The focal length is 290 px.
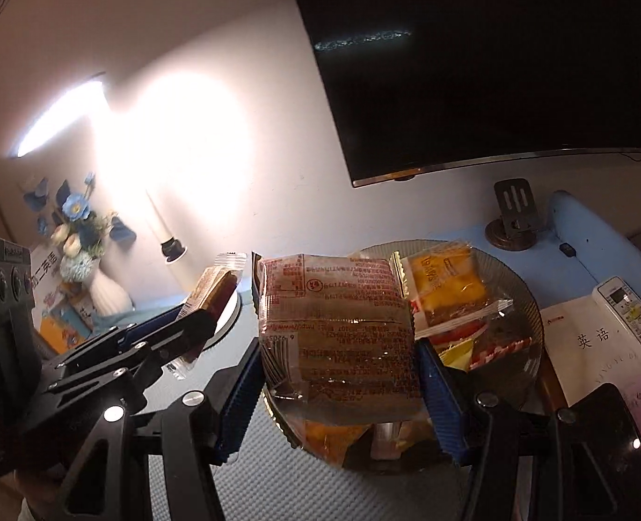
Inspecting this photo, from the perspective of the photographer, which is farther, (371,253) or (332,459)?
(371,253)

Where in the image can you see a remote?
(632, 322)

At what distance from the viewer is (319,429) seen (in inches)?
6.76

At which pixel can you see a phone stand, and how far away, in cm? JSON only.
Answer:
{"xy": [515, 220], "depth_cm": 35.3}

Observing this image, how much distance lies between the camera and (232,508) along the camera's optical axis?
19.6 centimetres

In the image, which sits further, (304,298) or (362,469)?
(362,469)

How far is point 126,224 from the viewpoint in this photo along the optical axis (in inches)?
19.41

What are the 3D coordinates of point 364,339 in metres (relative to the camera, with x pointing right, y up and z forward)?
(0.016, -0.030, 0.106)

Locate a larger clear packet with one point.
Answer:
(334,331)

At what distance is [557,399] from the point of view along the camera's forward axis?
167 millimetres

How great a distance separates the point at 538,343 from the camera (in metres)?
0.173

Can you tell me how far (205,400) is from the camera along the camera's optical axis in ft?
0.235

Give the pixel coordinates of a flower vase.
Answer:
(87, 253)

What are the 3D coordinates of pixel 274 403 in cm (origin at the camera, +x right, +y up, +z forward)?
(-1.9, -5.5, 10.2)

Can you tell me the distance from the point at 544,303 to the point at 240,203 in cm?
47.3

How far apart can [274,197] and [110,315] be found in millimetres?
469

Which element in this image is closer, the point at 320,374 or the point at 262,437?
the point at 320,374

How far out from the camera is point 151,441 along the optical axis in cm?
6.0

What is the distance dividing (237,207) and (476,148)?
36.7 cm

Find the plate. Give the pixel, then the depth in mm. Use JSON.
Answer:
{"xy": [529, 308], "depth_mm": 201}

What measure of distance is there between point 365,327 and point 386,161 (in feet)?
0.797

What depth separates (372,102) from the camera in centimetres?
26.6
